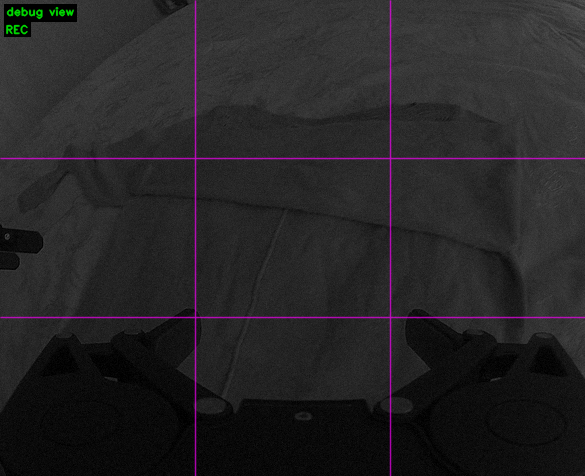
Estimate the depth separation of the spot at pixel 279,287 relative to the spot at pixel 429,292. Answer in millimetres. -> 34
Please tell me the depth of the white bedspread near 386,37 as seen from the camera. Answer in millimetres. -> 416
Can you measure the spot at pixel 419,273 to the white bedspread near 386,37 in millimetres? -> 414
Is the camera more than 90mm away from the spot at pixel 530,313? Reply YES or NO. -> YES.
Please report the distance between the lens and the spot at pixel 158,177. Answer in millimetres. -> 345
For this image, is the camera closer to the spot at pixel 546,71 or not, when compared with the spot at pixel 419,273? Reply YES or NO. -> NO.
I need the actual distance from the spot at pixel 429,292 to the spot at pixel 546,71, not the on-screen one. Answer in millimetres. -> 396
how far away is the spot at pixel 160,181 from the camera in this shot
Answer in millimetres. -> 340
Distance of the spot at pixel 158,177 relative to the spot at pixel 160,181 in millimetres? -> 9
